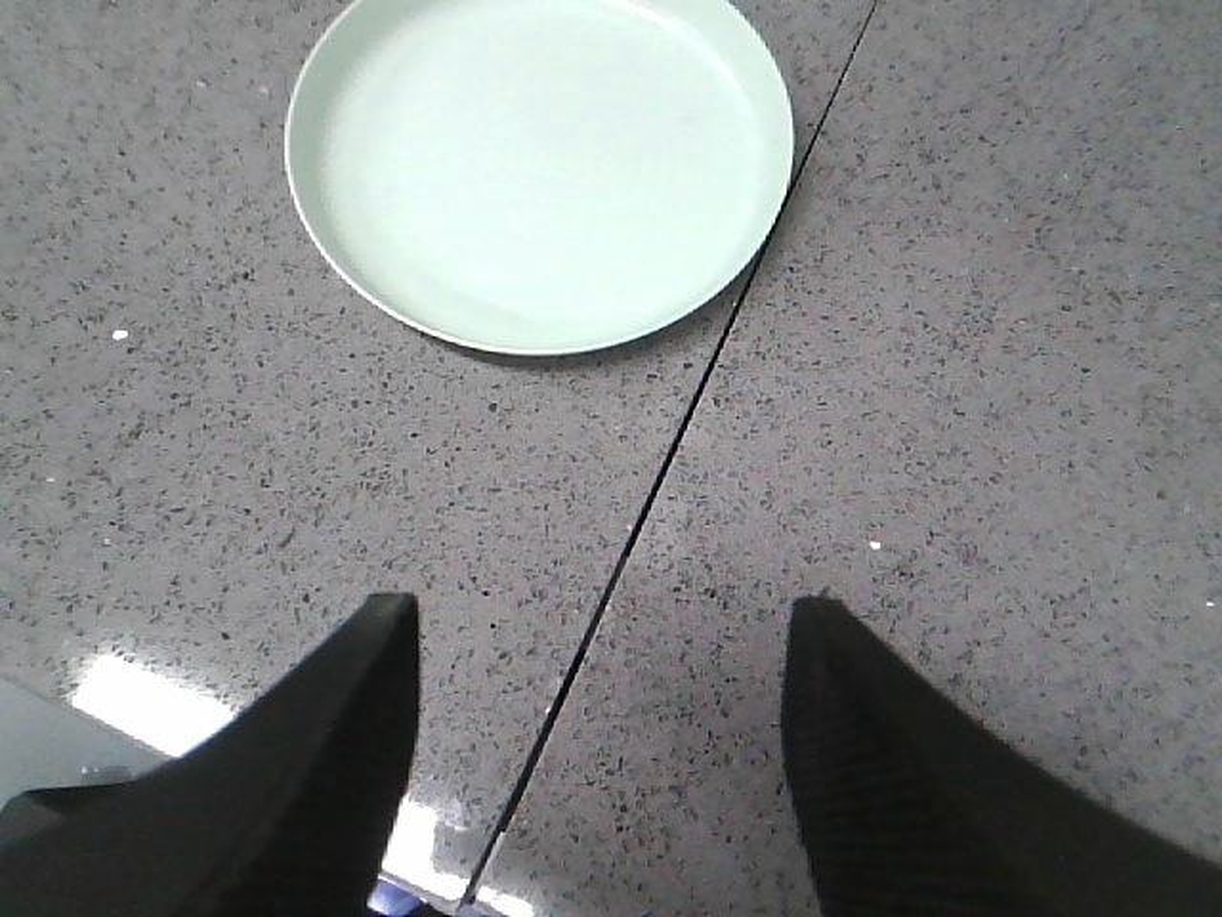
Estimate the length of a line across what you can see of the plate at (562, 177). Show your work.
Physical size ≈ 18.2 cm
Endpoints: (289, 177), (789, 177)
Size in the image = 789 − 289 = 500 px
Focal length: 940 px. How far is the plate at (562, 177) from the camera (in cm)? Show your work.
Distance from the camera = focal length × physical size / size in the image = 940 × 18.2 / 500 = 34.2 cm
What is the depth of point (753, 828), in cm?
27.8
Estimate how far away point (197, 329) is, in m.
0.337
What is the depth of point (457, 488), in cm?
31.6
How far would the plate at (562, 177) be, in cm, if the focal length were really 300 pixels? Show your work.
Distance from the camera = focal length × physical size / size in the image = 300 × 18.2 / 500 = 10.9 cm
